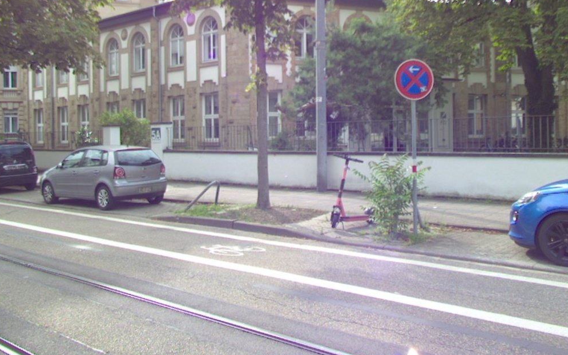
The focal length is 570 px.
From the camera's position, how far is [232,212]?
11.3 metres

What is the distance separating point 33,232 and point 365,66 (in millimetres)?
13627

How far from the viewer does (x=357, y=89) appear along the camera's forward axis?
64.9 ft

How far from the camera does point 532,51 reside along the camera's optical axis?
73.4 feet

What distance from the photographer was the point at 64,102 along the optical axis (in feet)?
113

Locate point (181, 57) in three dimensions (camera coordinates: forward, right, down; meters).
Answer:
(27.74, -5.09, -5.77)

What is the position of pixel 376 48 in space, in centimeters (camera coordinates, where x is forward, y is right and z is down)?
(2041, 331, -452)

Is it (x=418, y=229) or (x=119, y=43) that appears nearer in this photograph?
(x=418, y=229)

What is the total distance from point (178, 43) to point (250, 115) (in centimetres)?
585

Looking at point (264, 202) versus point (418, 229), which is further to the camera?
point (264, 202)

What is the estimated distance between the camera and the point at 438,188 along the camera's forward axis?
12811 mm

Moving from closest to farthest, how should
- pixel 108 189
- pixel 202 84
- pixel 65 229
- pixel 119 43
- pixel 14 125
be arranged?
pixel 65 229 < pixel 108 189 < pixel 202 84 < pixel 119 43 < pixel 14 125

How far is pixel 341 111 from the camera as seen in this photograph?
18587 mm

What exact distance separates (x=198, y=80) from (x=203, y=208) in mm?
15724

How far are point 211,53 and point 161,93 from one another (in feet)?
15.0

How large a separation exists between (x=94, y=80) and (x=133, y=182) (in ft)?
70.0

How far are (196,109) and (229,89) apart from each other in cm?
254

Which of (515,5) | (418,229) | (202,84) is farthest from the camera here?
(202,84)

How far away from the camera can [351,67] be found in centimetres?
2006

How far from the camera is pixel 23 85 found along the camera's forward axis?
4601 cm

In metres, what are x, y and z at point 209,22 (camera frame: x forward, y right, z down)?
(26.73, -3.61, -7.21)

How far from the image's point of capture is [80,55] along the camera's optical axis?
19297 millimetres

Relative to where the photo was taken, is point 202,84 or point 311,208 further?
point 202,84
